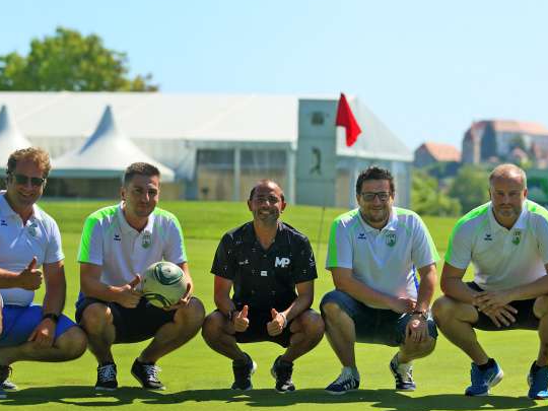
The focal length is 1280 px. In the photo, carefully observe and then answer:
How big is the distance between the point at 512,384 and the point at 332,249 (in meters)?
1.80

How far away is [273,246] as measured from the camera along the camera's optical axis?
9.72 metres

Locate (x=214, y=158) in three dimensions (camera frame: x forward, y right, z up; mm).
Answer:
(64723, -2985, 2350)

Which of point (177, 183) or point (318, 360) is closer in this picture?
point (318, 360)

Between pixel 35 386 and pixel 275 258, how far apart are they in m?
2.01

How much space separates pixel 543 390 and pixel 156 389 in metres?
2.81

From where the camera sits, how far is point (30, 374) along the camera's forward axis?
10.2m

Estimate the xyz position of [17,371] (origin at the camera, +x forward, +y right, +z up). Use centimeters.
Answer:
(1041, -206, -134)

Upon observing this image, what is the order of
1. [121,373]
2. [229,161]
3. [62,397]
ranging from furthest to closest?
[229,161], [121,373], [62,397]

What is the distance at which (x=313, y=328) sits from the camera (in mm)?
9591

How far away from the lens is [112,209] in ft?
31.8

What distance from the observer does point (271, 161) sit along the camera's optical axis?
2530 inches

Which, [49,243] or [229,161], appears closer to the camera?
[49,243]

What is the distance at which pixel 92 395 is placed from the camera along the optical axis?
9064mm

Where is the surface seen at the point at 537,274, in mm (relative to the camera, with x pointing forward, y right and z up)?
(9553, 1968, -516)

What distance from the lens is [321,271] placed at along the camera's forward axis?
23.8 metres

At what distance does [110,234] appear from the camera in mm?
9606

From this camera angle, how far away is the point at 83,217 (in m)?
42.5

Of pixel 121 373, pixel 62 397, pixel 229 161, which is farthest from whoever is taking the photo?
pixel 229 161

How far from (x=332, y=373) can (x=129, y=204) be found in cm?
232

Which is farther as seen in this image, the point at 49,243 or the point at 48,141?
the point at 48,141

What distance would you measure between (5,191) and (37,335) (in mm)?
1054

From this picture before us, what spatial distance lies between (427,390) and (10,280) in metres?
3.17
